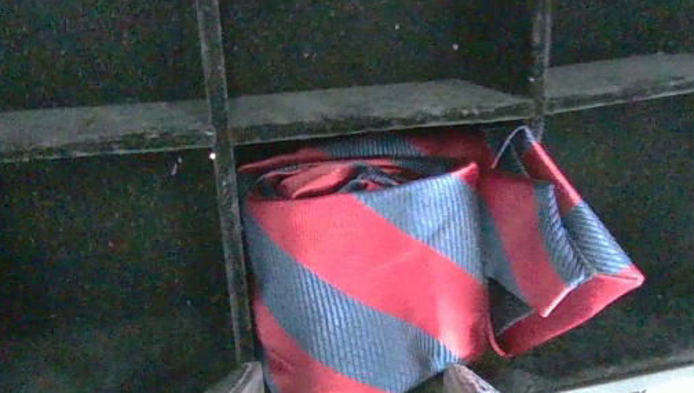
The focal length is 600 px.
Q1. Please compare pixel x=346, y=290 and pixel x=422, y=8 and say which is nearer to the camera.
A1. pixel x=346, y=290

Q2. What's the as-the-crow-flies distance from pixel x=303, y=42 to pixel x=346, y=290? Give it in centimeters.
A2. about 8.5 centimeters

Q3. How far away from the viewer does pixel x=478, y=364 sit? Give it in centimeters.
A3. about 17.3 centimeters

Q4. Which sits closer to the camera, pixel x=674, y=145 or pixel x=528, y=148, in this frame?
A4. pixel x=528, y=148

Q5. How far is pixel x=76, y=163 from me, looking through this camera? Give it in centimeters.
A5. about 18.9 centimeters

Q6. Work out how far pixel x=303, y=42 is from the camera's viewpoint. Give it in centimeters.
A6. about 19.2 centimeters

